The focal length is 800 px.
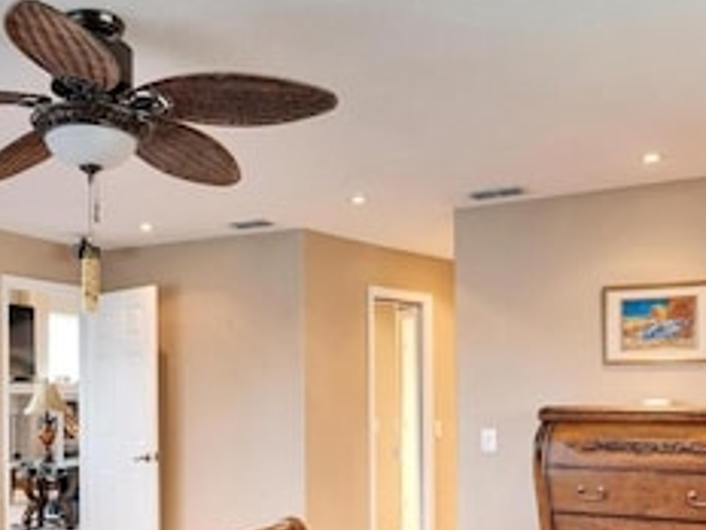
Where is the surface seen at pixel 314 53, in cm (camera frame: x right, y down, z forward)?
(-14, -63, 261)

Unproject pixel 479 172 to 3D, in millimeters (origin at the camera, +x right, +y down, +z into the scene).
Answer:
(573, -409, 4029)

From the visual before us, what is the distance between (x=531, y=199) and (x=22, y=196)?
8.92 feet

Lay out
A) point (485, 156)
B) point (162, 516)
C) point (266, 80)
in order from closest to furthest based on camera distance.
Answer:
point (266, 80) → point (485, 156) → point (162, 516)

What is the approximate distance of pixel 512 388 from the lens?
14.7 feet

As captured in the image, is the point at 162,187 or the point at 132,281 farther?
the point at 132,281

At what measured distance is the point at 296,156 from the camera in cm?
365

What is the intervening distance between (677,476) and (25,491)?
6.58 m

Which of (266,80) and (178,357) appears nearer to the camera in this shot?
(266,80)

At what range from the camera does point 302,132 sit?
333 centimetres

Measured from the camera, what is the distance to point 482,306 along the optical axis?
462cm

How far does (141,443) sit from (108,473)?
14.4 inches

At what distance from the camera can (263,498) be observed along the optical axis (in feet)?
16.4

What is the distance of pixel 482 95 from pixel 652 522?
2.07 metres

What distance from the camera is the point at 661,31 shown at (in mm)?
2628

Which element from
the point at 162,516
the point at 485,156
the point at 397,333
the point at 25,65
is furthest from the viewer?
the point at 397,333

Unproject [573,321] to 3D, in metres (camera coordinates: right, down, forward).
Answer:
(1.14, 0.33, 4.42)

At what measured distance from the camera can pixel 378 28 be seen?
2.48 meters

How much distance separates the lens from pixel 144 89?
2.07 meters

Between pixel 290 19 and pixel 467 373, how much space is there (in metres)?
2.71

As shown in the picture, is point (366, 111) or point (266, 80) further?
point (366, 111)

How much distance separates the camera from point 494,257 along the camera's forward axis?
4.65 meters

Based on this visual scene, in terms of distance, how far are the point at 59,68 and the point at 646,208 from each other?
3.31 m
